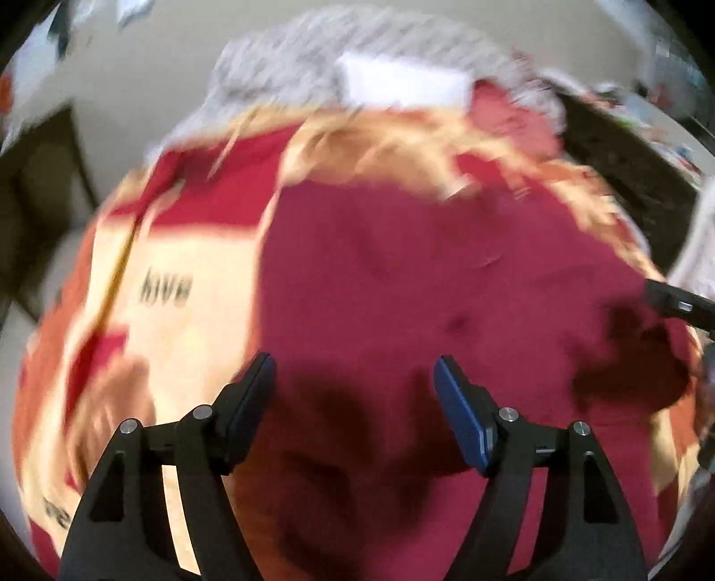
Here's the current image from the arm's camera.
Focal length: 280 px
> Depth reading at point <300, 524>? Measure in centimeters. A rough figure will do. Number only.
11
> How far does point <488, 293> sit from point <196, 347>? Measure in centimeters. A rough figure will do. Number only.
22
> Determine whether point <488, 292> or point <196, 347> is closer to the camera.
point <196, 347>
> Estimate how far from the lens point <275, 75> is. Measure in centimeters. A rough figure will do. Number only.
59
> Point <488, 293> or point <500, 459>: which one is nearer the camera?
point <500, 459>
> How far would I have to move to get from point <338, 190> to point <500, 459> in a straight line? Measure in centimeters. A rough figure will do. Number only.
21
